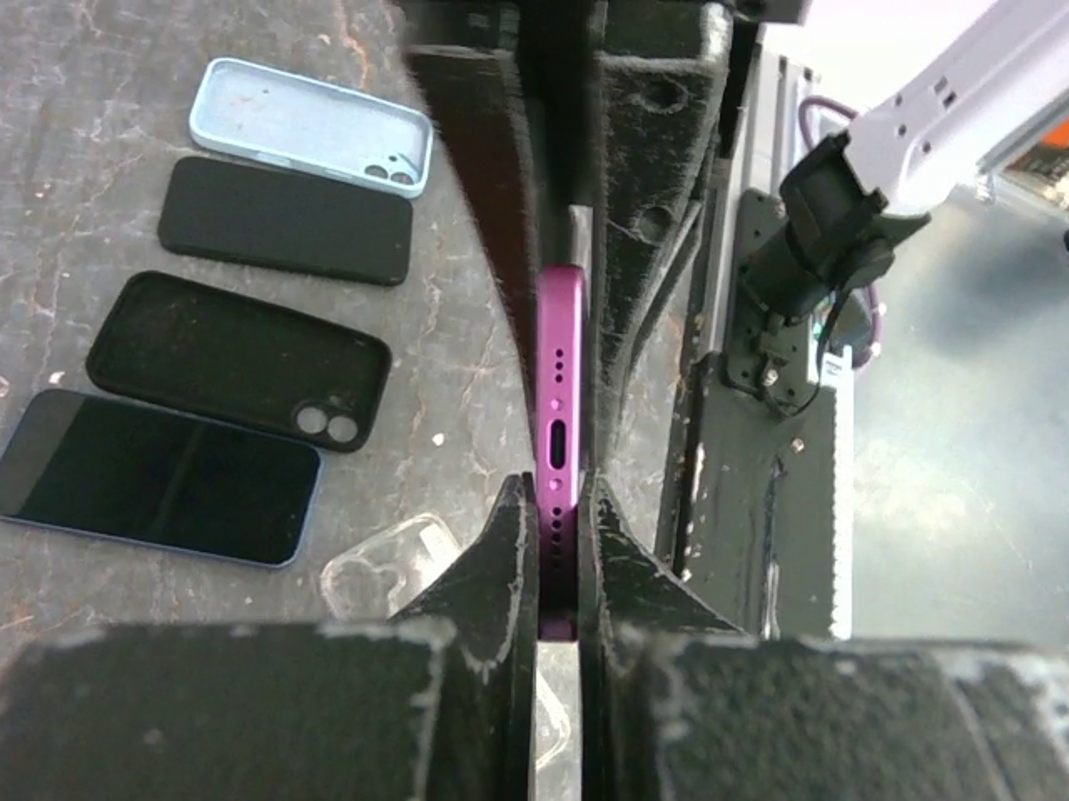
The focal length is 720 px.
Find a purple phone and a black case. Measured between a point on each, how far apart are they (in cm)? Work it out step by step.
Purple phone: at (562, 276), depth: about 13.2 cm
Black case: at (207, 351), depth: about 40.7 cm
Difference in the image plane: about 20.4 cm
Depth difference = 40.7 - 13.2 = 27.5 cm
Straight-line distance = sqrt(difference in the image plane^2 + depth difference^2) = sqrt(20.4^2 + 27.5^2) = 34.2 cm
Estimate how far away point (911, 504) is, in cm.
55.0
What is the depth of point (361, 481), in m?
0.413
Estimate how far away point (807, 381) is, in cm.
55.4
